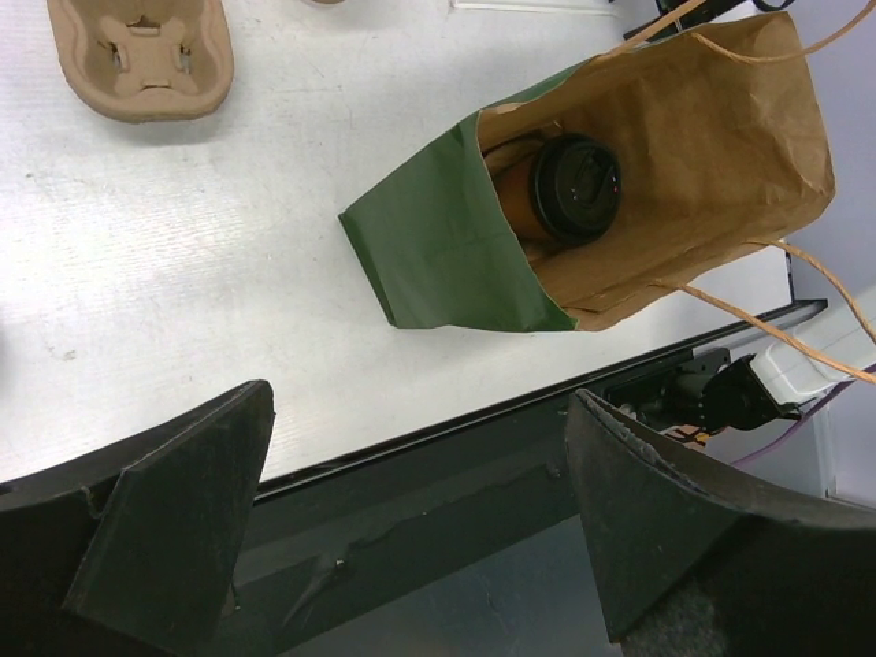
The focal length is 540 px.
<question>Robot, how far forward along the tool axis is the bag at [716, 136] from your fingertips in inches?</question>
<answer>Moving straight along its axis, the tool tip reaches the level of the bag at [716, 136] after 10.0 inches.</answer>
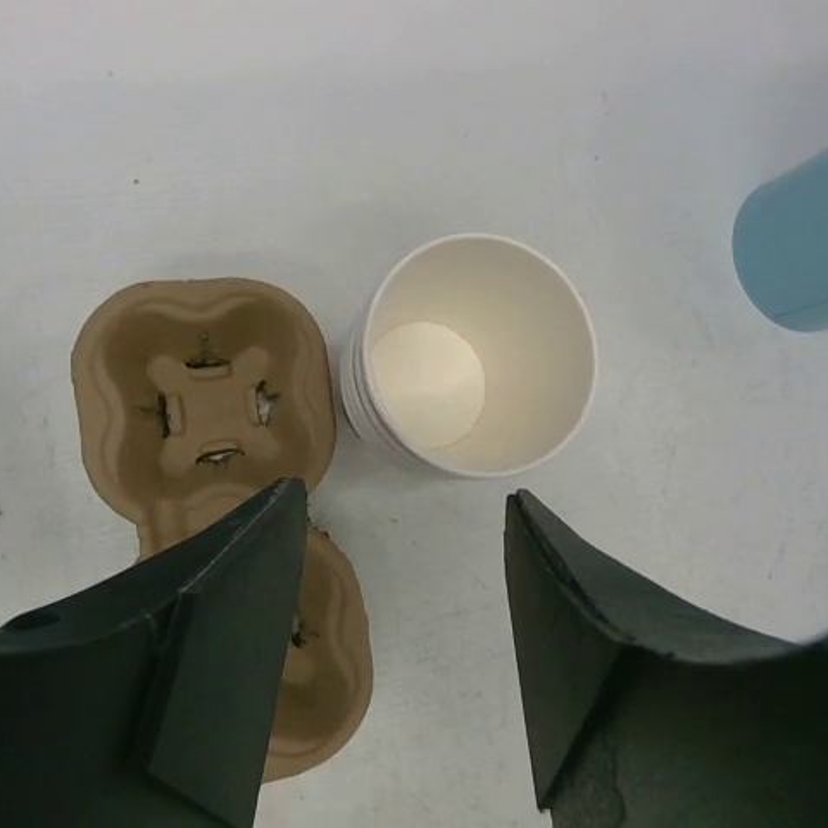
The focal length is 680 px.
<question>Robot, how far forward along the tool axis is the top cup from your fingertips in inches?</question>
<answer>Moving straight along its axis, the tool tip reaches the level of the top cup after 5.7 inches.</answer>
